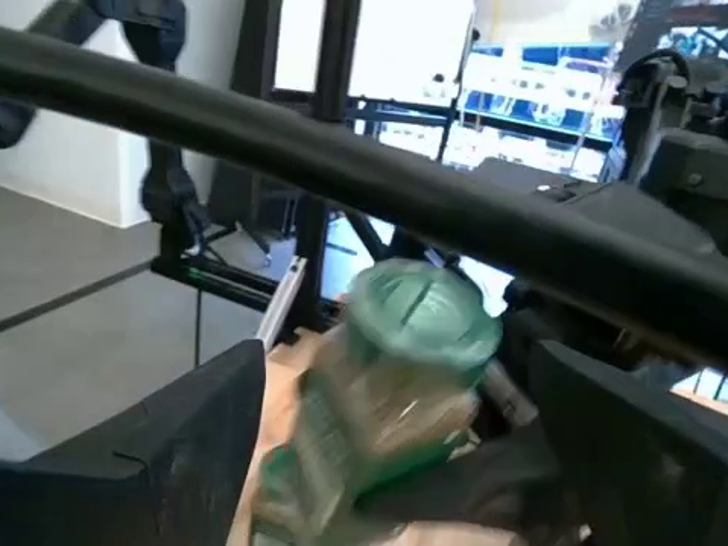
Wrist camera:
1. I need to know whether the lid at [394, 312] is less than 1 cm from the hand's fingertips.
No
